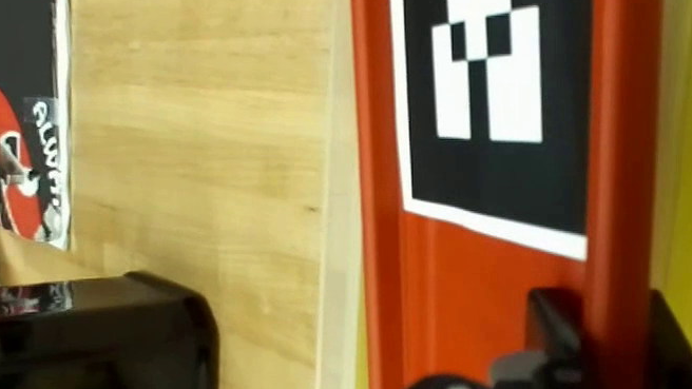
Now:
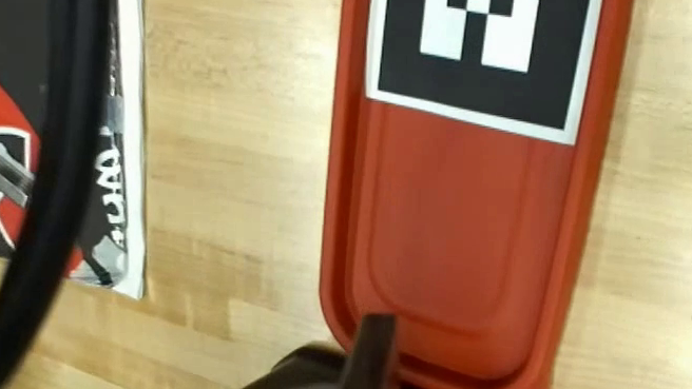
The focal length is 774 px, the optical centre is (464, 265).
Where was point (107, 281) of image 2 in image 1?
[49, 238]
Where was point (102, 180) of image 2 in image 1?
[47, 161]
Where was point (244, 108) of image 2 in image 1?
[109, 95]
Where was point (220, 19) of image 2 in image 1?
[100, 35]
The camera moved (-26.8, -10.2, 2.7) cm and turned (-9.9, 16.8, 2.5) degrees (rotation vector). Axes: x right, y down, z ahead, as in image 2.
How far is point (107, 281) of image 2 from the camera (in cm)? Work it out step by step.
Same point in image 1: (49, 238)
Lens distortion: small
Corrected for the turn = (49, 238) rotated by (9.9, -16.8, -2.5) degrees = (-330, 106)
Shift in x = -330 - 107 = -437 px
Pixels from centre = -330 - 464 = -794 px
Depth = (focal length * move right - pixels from centre * move ahead) / shift = (774 * (-26.8) - (-794) * 2.7) / (-437) = (-20743.2 - (-2143.8)) / (-437) = -18599.4 / (-437) = 42.6 cm
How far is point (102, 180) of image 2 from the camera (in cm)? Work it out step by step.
Same point in image 1: (47, 161)
Lens distortion: small
Corrected for the turn = (47, 161) rotated by (9.9, -16.8, -2.5) degrees = (-353, 4)
Shift in x = -353 - 102 = -455 px
Pixels from centre = -353 - 464 = -817 px
Depth = (focal length * move right - pixels from centre * move ahead) / shift = (774 * (-26.8) - (-817) * 2.7) / (-455) = (-20743.2 - (-2205.9)) / (-455) = -18537.3 / (-455) = 40.7 cm
